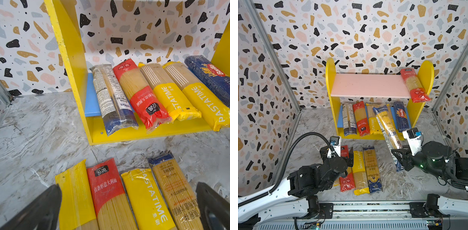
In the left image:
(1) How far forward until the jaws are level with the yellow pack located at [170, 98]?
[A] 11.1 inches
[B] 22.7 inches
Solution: A
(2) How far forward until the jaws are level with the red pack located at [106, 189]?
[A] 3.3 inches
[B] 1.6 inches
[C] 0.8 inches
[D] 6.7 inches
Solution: D
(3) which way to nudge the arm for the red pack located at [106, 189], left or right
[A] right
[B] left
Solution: B
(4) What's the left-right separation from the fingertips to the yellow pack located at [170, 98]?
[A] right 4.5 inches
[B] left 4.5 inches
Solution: A
